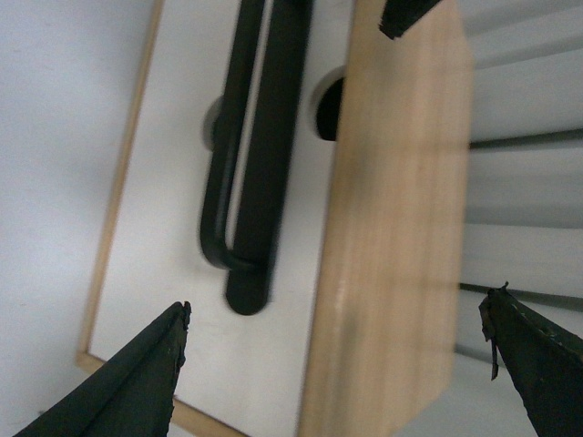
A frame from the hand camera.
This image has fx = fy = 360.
- Distance, the spot at pixel (496, 49) to the spot at pixel (86, 55)?
(A) 26.5 centimeters
(B) 15.6 centimeters
(C) 45.1 centimeters
- (C) 45.1 centimeters
- What's the front-to-back distance from the spot at pixel (155, 104) to the spot at pixel (496, 49), relative to the camera?
(A) 16.4 centimeters
(B) 8.6 centimeters
- (A) 16.4 centimeters
- Tell me if the spot at pixel (555, 350) is nearer to the camera than 4 centimeters.
(A) Yes
(B) No
- (B) No
- Estimate how far from the lens the spot at pixel (86, 55) is.
(A) 3.8 centimeters
(B) 7.3 centimeters
(C) 14.2 centimeters
(D) 27.5 centimeters
- (D) 27.5 centimeters
